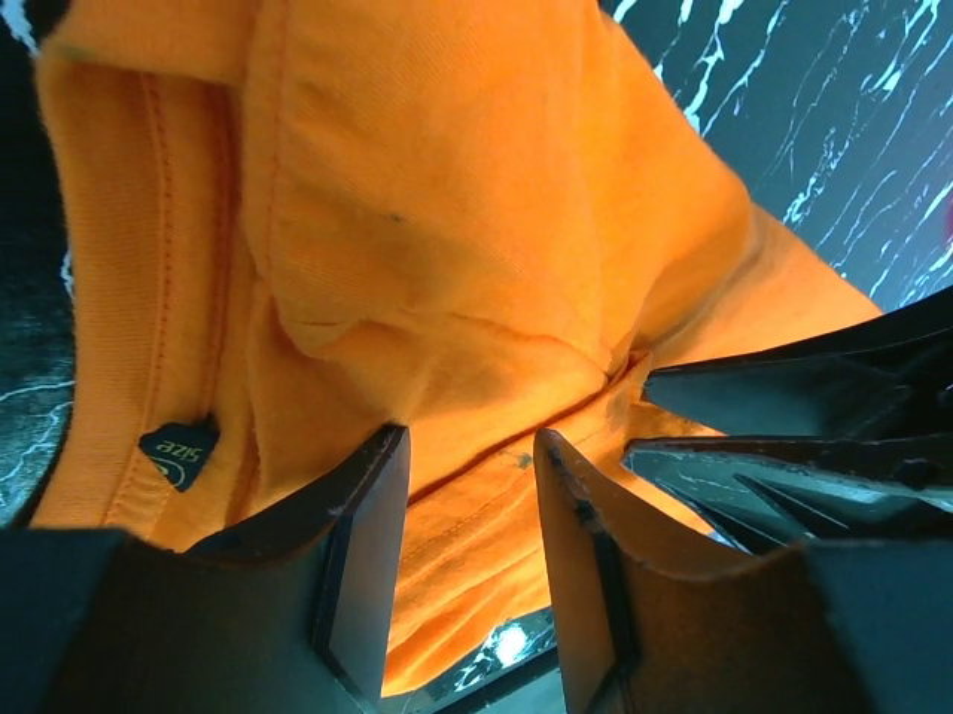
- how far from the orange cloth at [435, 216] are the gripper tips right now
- 2.6 inches.
